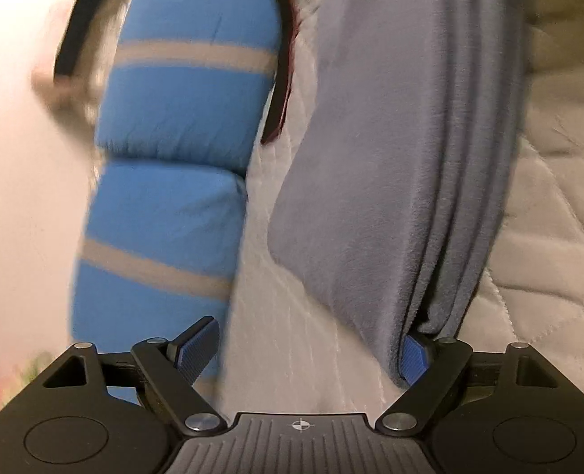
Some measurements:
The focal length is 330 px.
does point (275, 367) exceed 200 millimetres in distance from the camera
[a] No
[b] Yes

b

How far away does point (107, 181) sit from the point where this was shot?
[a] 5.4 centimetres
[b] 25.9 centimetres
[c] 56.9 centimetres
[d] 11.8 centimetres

c

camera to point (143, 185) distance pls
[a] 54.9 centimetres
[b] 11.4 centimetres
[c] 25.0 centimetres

a

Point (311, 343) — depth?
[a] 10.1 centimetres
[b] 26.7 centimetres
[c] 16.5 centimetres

b

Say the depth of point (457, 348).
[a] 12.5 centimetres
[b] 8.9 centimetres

b

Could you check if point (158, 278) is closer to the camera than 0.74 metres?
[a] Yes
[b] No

a

